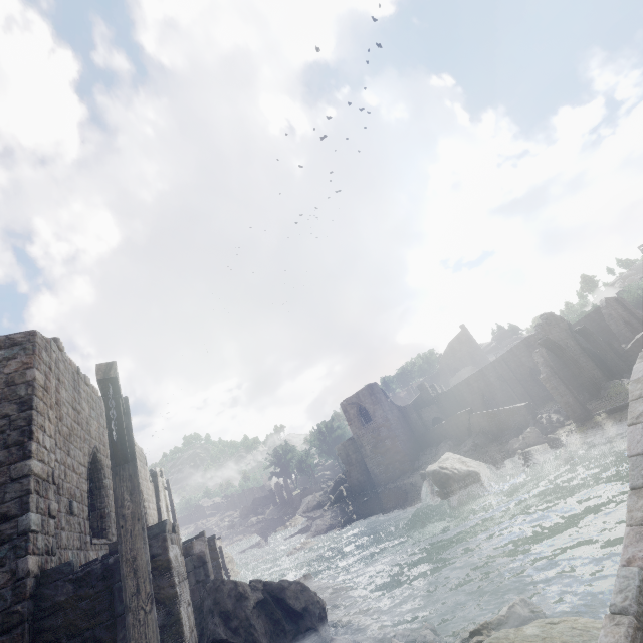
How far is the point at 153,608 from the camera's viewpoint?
3.49 m

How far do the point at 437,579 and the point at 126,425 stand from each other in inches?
539

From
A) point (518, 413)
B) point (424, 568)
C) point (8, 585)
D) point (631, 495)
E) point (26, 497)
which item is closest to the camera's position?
point (631, 495)

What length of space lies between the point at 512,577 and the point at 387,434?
29.2m

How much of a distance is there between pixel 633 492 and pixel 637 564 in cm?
130

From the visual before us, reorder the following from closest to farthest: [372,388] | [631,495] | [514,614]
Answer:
[631,495] < [514,614] < [372,388]

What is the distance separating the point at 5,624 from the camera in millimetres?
5465

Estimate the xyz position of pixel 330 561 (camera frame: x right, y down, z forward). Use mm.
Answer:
(641, 17981, 24125)

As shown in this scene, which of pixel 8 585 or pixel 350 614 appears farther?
pixel 350 614

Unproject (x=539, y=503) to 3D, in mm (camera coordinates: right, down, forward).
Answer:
(11808, 9899, 17453)

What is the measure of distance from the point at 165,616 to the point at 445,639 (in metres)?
6.80

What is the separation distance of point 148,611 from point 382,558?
67.2 ft

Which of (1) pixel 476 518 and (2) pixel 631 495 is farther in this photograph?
(1) pixel 476 518

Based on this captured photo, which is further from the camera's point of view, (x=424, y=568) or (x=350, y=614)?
(x=424, y=568)

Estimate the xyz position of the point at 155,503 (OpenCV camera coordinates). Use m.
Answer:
(-11.62, 12.74, 22.47)

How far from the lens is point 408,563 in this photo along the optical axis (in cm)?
1706

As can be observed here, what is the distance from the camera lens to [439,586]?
40.1 feet

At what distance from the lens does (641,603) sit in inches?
155

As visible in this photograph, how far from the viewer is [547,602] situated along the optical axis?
869 centimetres

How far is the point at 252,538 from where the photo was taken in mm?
44875

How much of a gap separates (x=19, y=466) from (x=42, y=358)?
2.77 meters

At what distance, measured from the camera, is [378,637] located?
29.5 feet

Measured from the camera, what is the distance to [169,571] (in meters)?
6.50
